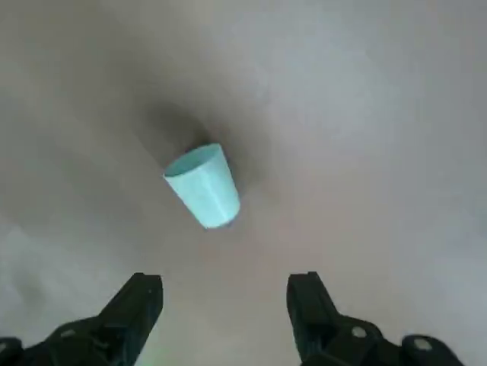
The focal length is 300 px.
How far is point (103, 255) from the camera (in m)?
0.450
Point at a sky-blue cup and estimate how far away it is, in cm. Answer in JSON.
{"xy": [198, 175], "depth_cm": 31.8}
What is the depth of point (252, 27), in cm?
32.7
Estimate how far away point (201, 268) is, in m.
0.448
